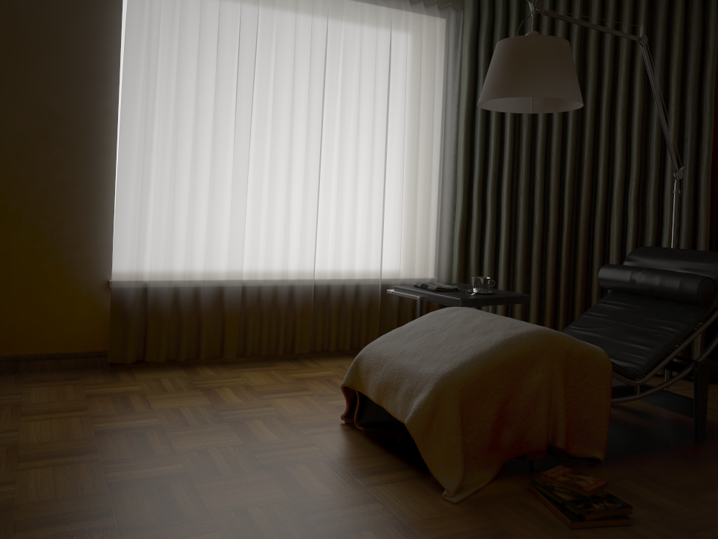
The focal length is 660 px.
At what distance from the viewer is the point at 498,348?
2.37 meters

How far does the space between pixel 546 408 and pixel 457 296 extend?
93 cm

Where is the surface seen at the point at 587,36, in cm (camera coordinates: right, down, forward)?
(144, -146, 402)

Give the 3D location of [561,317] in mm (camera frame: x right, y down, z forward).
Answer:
(1283, 297, 4196)

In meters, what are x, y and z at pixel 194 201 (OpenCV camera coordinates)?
(-0.91, -0.38, 3.63)

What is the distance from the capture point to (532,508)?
7.08 feet

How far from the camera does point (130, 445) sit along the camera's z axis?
253 centimetres

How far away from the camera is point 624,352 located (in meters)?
2.87

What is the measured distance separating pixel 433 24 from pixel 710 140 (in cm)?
183

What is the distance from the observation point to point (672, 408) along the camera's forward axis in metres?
2.99

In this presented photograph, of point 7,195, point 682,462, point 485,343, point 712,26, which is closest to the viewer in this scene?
point 485,343

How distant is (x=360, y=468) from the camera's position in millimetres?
2419

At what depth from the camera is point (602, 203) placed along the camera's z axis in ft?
13.4

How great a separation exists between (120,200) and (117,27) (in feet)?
3.08

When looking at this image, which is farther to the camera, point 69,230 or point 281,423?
point 69,230

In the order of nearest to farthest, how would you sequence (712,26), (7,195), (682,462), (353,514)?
(353,514)
(682,462)
(7,195)
(712,26)

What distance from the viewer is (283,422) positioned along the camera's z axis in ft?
9.40

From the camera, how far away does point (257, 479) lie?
228 centimetres

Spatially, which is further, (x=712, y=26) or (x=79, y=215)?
(x=712, y=26)

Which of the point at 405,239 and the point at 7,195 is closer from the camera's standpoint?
the point at 7,195

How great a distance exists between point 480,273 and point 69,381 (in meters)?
2.52

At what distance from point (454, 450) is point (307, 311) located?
1.90 meters

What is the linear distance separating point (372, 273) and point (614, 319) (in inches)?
61.2
